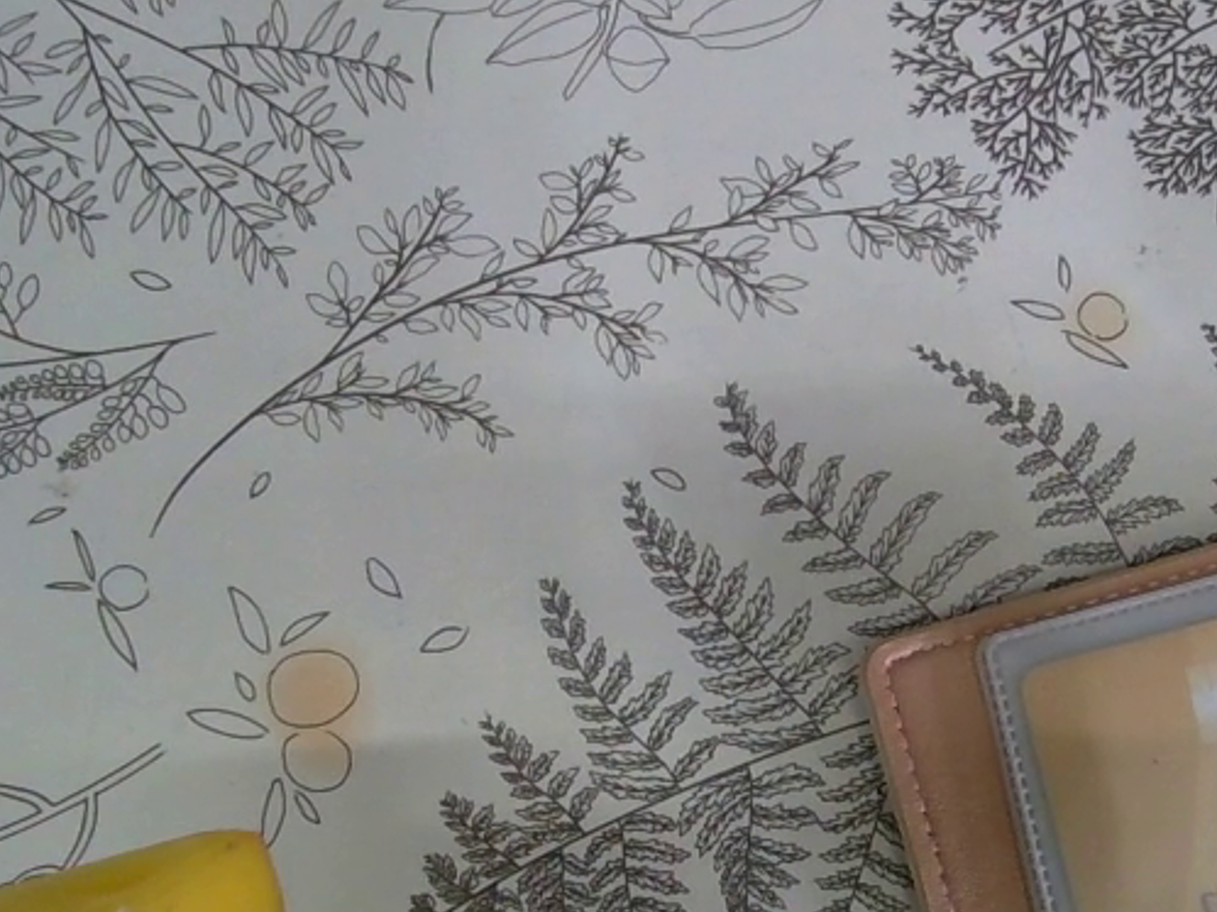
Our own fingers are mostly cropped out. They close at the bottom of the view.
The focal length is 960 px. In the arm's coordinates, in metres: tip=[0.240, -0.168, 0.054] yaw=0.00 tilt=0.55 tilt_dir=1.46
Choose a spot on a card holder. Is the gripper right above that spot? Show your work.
Card holder: at (932, 837)
Going straight down, the gripper lands at: (729, 791)
Error right in the image ≈ 0.027 m
Error up in the image ≈ -0.007 m
Image right, in the arm's axes = (cos(yaw), sin(yaw)) = (cos(0.00), sin(0.00)) = (1.000, 0.000)
Image up, in the arm's axes = (-sin(yaw), cos(yaw)) = (0.000, 1.000)
Move = error right · image right + error up · image up = 0.027 · (1.000, 0.000) + (-0.007) · (0.000, 1.000) = (0.027, -0.007) m
Goal = tip + move = (0.240, -0.168) + (0.027, -0.007) = (0.267, -0.175) m
Distance to move = √(0.027² + (-0.007)²) = 0.028 m
Lined up (within 0.02 m)? 0.028 ≥ 0.02, so no
